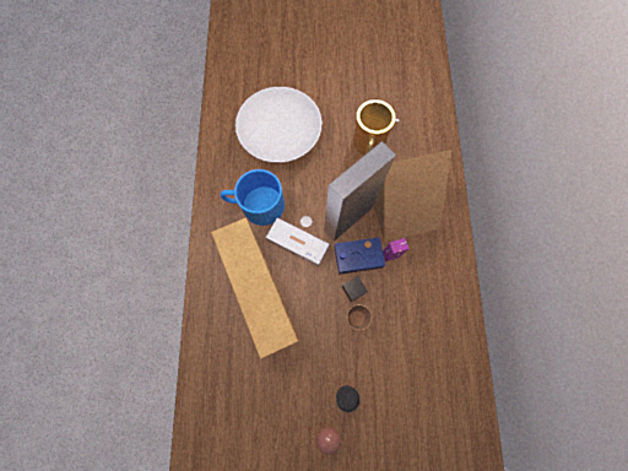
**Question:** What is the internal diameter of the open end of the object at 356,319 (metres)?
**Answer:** 0.04

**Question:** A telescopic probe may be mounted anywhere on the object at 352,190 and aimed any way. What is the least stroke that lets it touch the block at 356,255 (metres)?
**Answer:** 0.01

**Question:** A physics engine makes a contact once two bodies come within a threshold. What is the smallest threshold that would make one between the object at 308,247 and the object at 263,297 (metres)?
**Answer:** 0.02

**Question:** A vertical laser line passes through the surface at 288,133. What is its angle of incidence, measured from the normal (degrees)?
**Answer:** 0

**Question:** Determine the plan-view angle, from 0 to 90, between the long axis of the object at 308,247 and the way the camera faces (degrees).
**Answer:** 63

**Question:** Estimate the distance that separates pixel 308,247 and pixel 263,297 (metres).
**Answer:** 0.14

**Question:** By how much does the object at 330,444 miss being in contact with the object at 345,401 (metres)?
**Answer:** 0.03

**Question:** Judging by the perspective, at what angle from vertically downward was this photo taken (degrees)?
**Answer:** 16

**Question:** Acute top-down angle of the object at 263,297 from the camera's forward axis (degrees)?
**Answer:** 25

